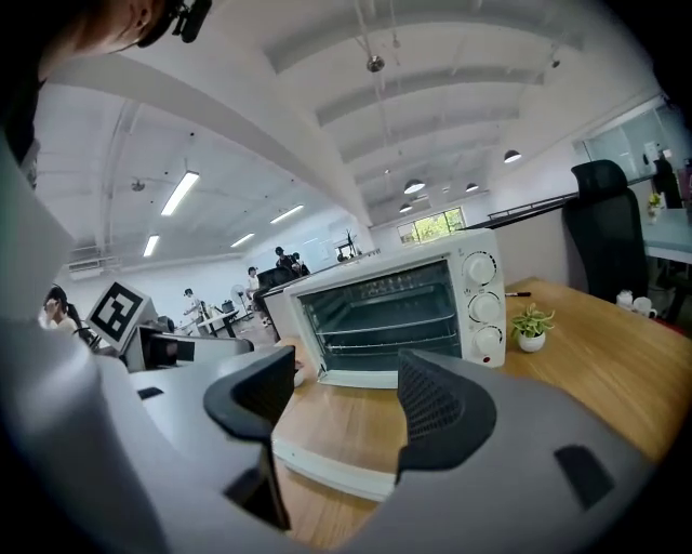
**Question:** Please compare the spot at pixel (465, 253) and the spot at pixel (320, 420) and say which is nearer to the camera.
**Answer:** The spot at pixel (465, 253)

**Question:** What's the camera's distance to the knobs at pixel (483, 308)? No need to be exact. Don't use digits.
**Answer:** Eight inches

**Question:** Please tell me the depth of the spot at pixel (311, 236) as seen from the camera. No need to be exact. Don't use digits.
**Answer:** Two hundred three inches

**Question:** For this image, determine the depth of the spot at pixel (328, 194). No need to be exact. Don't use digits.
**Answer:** One hundred one inches

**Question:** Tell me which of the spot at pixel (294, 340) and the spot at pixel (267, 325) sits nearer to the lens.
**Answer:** The spot at pixel (294, 340)

